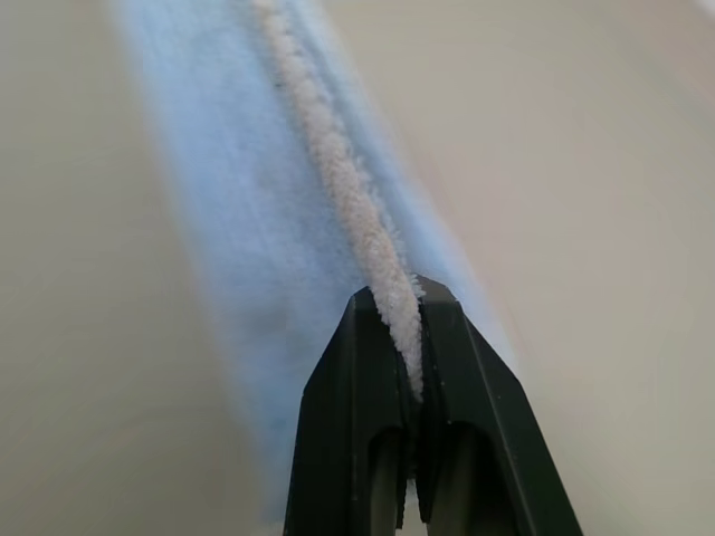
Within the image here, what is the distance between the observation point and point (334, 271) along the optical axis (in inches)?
3.98

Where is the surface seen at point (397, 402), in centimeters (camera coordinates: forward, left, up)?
(5.7, -0.6, -1.8)

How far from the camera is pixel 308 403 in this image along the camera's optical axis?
0.06 meters

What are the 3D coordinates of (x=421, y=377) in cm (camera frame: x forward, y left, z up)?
(6.5, -1.0, -1.6)

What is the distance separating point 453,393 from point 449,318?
0.045 ft

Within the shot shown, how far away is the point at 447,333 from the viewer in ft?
0.22

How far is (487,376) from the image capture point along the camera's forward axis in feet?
0.21

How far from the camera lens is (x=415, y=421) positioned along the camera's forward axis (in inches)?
2.43

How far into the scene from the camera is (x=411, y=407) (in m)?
0.06

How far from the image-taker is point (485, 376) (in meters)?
0.06

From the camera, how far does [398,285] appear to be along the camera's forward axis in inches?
2.89

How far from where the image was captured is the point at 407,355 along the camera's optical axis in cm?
6.5

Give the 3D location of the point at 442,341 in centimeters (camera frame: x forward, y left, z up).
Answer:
(6.5, -1.3, -1.1)
